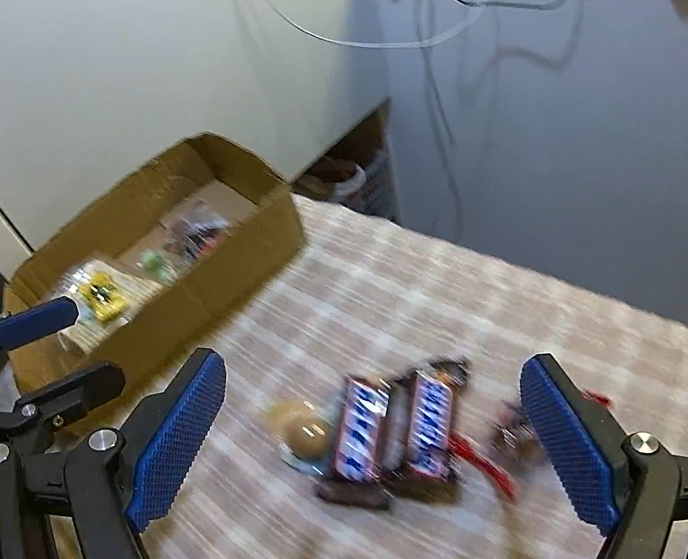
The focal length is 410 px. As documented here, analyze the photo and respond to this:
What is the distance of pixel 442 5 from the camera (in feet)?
1.693

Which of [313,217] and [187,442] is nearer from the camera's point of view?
[187,442]

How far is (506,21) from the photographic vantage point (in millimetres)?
477

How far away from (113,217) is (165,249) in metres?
0.066

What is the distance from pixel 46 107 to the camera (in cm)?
29.2

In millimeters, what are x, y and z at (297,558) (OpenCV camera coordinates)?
(-27, 153, 187)

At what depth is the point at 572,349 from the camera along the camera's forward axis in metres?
0.227

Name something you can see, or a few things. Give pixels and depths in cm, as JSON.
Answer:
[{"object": "cardboard box", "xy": [207, 304], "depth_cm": 28.4}]

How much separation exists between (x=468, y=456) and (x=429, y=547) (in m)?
0.054

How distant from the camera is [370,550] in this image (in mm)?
184

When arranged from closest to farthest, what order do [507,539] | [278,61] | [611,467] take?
[611,467] < [507,539] < [278,61]

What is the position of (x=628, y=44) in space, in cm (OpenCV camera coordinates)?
(37.3, -30.3, 38.2)

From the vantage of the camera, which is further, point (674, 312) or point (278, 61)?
point (674, 312)

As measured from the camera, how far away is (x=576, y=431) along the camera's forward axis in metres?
0.075

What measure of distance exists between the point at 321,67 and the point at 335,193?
0.820ft

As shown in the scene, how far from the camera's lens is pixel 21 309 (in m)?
0.302

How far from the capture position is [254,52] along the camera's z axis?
0.460 m

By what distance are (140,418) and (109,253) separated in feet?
1.136
